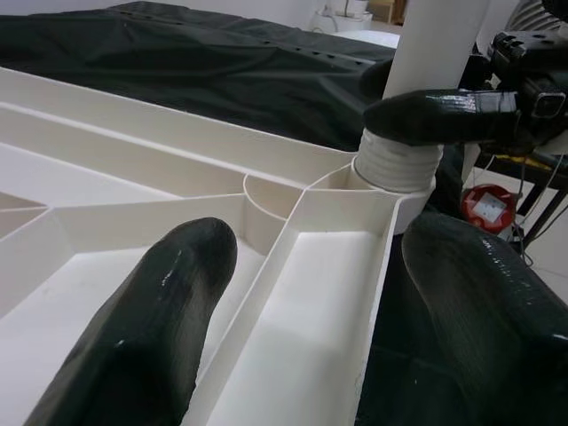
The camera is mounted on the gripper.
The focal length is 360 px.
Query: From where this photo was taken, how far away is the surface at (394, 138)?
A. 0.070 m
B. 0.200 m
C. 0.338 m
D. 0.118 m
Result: B. 0.200 m
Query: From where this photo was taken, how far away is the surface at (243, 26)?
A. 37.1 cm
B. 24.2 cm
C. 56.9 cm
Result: C. 56.9 cm
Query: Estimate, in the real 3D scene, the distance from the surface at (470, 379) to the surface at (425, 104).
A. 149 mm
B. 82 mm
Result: A. 149 mm
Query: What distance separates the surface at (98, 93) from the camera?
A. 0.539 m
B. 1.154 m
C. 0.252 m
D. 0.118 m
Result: C. 0.252 m
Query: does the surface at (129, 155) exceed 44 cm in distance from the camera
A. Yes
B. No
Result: B. No
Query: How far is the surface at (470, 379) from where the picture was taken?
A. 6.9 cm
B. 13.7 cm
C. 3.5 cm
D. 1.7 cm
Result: A. 6.9 cm
